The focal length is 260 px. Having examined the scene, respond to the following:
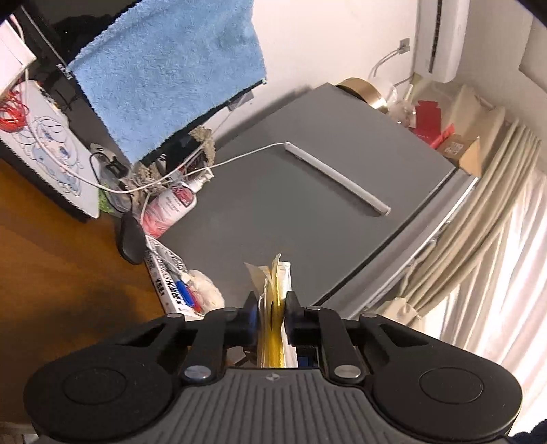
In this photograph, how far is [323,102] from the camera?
66.5cm

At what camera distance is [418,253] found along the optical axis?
45.3 cm

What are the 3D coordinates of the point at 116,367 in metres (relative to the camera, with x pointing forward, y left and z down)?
(0.054, 0.043, 0.036)

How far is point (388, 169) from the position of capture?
53.6 centimetres

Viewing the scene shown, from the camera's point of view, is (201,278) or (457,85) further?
(457,85)

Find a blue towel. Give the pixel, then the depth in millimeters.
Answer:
(170,68), 367 millimeters

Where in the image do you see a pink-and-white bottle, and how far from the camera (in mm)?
(170, 204), 501 mm

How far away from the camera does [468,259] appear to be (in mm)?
738

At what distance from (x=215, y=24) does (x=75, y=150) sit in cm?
33.4

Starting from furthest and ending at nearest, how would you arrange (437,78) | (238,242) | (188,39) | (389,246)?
(437,78), (238,242), (389,246), (188,39)

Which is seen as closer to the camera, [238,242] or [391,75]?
[238,242]

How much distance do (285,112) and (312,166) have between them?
8.96 inches

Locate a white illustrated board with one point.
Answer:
(44,150)

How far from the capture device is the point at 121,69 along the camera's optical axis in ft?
1.014

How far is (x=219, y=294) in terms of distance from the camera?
0.468 metres

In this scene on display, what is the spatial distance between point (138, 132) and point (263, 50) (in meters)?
0.430

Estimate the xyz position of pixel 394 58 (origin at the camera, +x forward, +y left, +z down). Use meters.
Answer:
(0.899, -0.586, -0.869)

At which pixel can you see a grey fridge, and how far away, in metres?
(307, 191), 0.558 metres

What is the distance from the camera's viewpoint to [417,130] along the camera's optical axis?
614 mm

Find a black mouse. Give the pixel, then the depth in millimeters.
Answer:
[130, 239], 367 millimeters

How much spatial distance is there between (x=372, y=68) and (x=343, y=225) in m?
0.862

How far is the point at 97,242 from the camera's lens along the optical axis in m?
0.304

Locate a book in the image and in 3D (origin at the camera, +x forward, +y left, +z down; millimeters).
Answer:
(168, 279), at (397, 177, 70)
